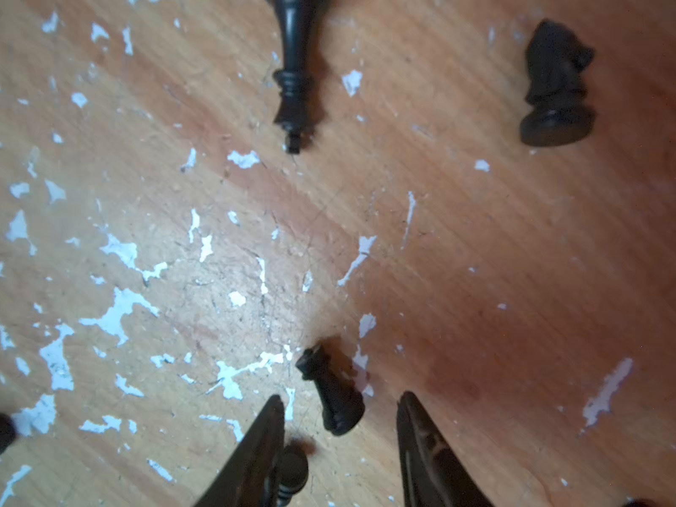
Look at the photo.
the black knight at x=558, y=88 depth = 0.078 metres.
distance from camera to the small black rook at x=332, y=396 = 0.105 metres.
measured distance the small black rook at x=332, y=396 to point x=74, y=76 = 0.143 metres.
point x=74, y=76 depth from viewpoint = 0.103 metres.
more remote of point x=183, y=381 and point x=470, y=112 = Point x=183, y=381.
